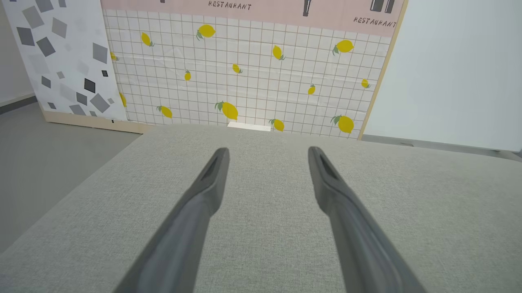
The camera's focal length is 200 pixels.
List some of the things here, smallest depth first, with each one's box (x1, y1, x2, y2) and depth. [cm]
lemon print backdrop board: [102, 0, 405, 139], 87.6 cm
white patterned board: [2, 0, 127, 121], 88.7 cm

